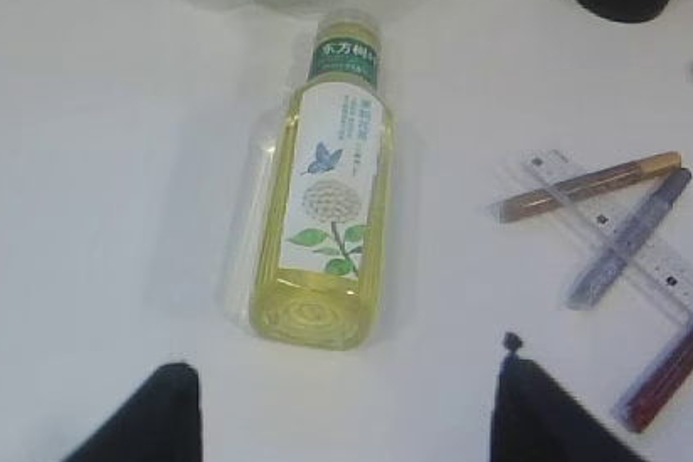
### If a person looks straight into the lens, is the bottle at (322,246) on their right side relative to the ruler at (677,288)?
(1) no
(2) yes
(2)

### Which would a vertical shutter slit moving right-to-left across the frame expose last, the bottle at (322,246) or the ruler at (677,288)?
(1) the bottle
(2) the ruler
(1)

